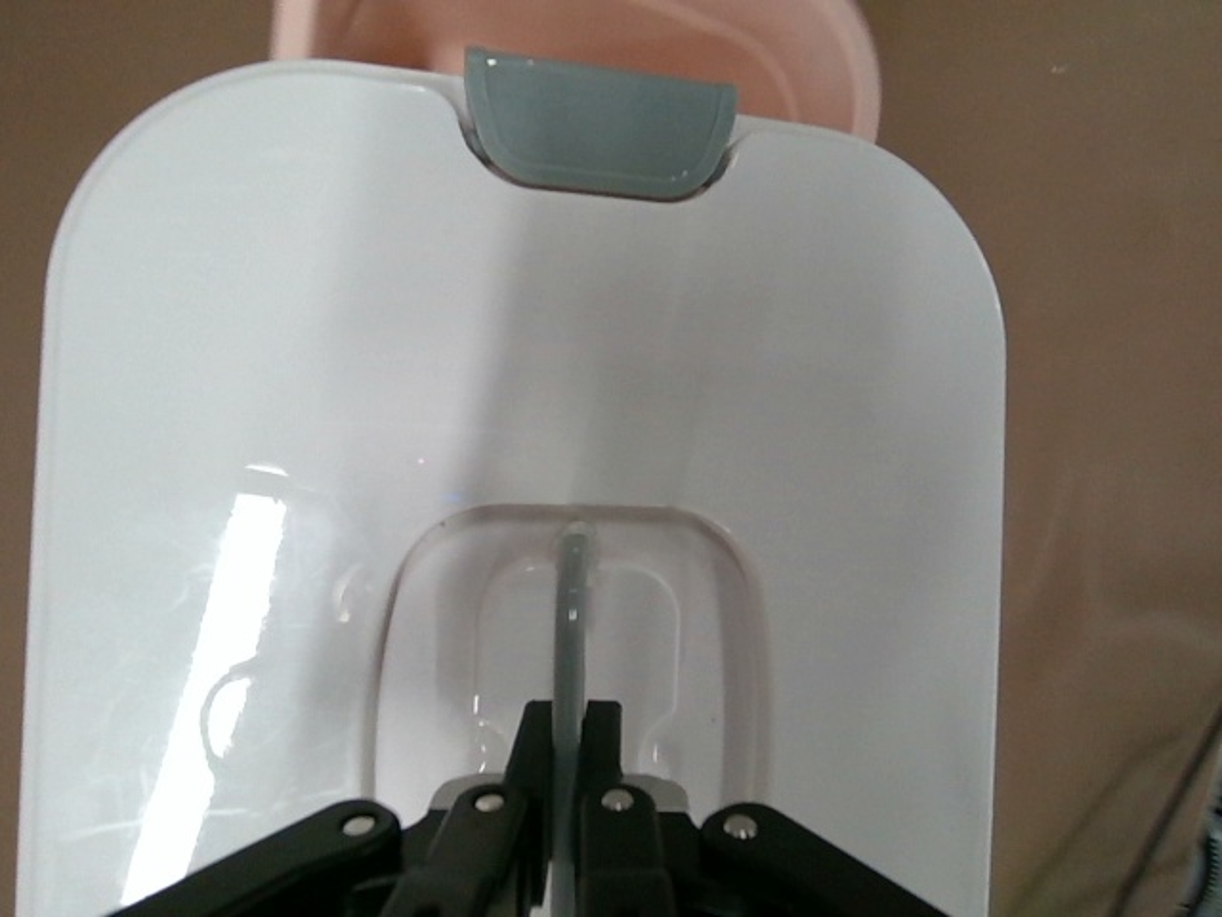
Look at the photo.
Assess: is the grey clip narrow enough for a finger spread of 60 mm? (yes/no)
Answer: yes
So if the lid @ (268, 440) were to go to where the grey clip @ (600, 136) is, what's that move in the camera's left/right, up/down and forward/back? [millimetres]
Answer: right by 74 mm, up by 68 mm and back by 0 mm
